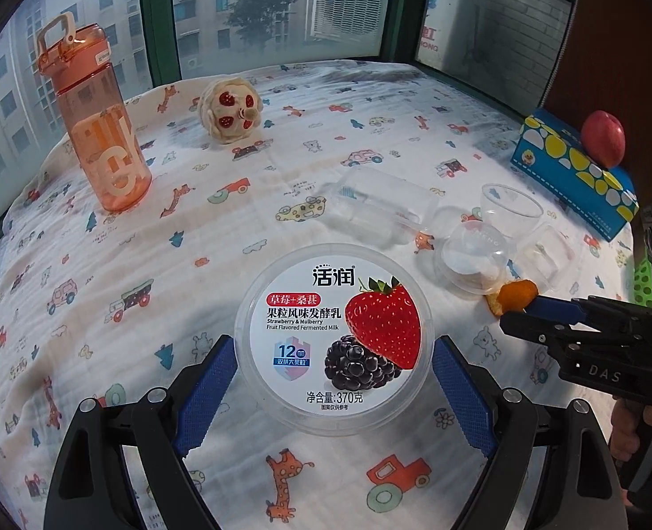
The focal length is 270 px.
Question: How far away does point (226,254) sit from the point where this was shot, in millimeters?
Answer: approximately 216 millimeters

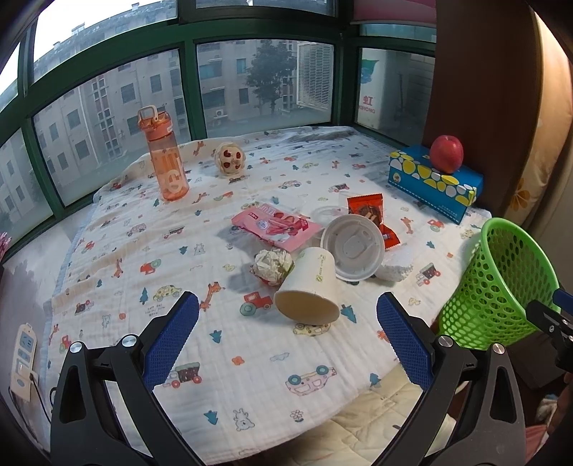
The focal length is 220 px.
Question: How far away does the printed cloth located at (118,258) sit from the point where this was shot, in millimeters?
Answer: approximately 343 millimeters

